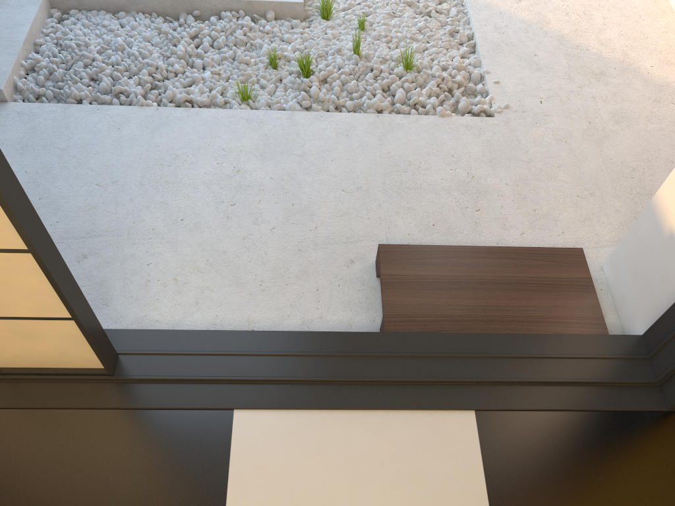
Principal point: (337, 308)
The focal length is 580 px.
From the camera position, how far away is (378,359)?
167cm

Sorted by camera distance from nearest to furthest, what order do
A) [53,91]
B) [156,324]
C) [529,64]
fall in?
[156,324] → [53,91] → [529,64]

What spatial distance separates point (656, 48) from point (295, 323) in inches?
91.5

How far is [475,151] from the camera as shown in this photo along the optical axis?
236cm

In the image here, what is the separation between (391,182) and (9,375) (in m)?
1.45

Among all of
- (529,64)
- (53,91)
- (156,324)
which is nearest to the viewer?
(156,324)

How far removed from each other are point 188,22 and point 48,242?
6.63ft

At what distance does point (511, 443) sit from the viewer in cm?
157

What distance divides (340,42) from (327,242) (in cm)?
123

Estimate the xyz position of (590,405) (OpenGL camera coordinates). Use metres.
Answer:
(0.71, -0.27, -1.64)

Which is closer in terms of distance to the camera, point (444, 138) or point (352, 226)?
point (352, 226)

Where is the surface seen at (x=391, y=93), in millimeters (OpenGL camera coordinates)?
(237, 947, -2565)

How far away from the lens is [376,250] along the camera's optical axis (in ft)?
6.78

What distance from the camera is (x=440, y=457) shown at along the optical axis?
154 cm

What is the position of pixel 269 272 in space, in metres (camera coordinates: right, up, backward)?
(-0.23, 0.12, -1.99)

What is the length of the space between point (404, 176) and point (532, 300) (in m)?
0.73

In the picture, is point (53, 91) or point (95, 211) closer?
point (95, 211)

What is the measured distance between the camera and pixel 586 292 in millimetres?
1891

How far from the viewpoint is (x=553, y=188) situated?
2277 millimetres

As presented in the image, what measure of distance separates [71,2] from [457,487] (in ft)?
9.06

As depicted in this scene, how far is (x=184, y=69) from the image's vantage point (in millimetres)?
2570

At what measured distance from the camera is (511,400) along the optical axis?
1.63 meters

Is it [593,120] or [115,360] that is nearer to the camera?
[115,360]
